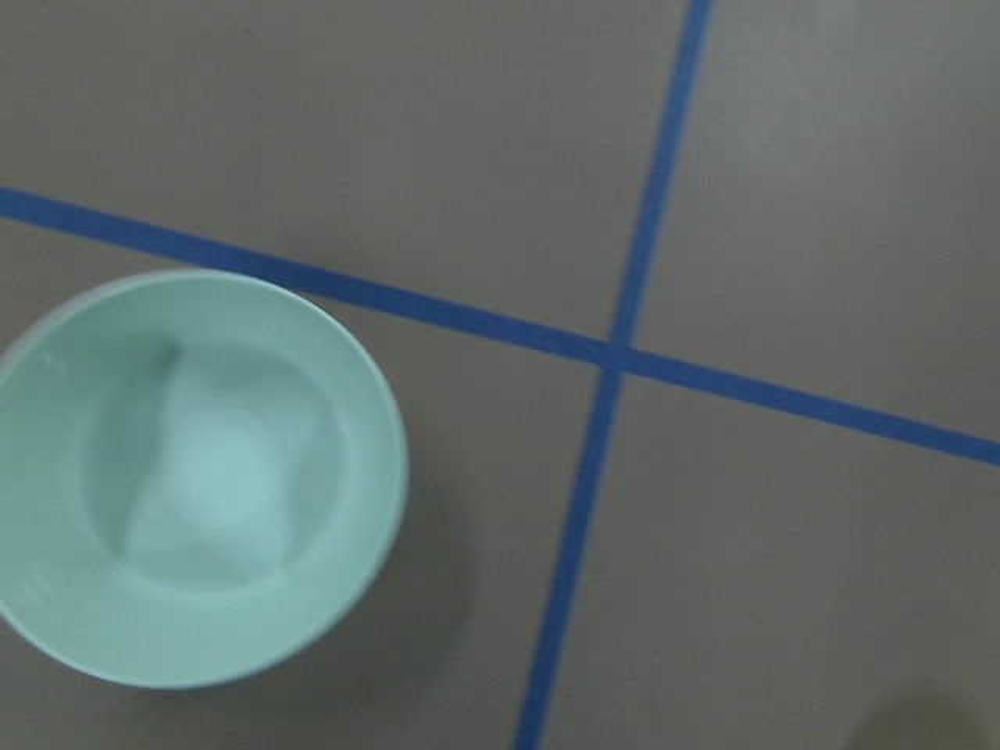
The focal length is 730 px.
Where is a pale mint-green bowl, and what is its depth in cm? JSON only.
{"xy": [203, 441], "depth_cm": 24.7}
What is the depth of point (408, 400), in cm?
26.3
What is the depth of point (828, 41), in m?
0.31
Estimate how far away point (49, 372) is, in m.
0.22
